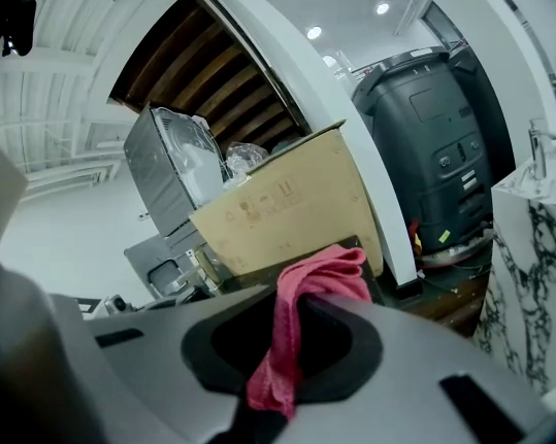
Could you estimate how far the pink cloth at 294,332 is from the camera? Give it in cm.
~9.6 cm
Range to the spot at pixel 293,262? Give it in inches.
~17.0 in
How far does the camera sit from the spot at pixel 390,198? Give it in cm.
~48.6 cm
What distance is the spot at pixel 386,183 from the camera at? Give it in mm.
~475 mm
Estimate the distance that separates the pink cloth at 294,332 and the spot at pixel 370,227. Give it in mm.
~373 mm
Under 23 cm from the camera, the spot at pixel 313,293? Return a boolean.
true
